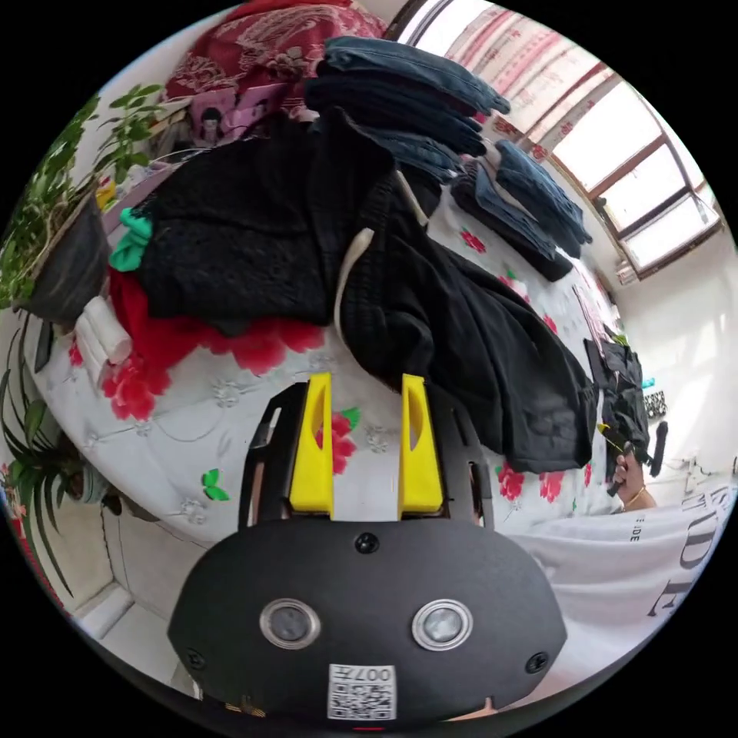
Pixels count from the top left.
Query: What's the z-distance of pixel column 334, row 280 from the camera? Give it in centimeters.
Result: 23.2
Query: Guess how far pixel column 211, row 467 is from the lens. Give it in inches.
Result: 7.1
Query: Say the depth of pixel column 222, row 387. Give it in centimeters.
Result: 20.5
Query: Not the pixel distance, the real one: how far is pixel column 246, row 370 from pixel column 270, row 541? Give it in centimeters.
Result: 21.3
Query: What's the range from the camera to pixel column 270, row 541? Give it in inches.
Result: 1.7
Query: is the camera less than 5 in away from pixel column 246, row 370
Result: No
